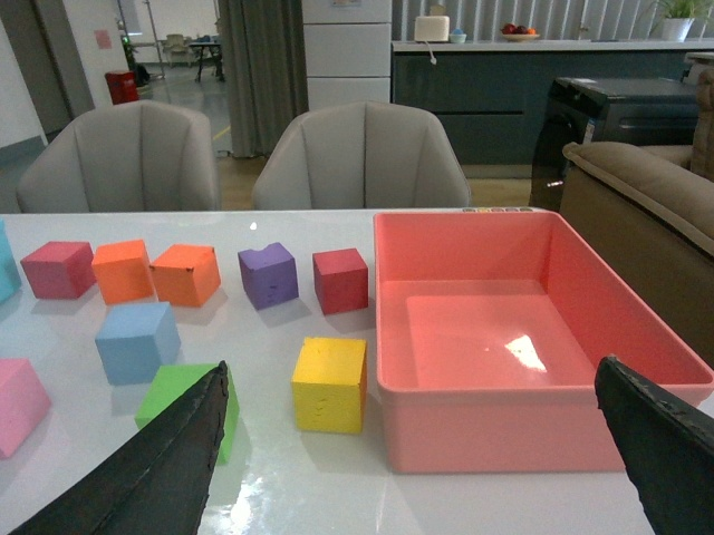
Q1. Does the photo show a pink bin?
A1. yes

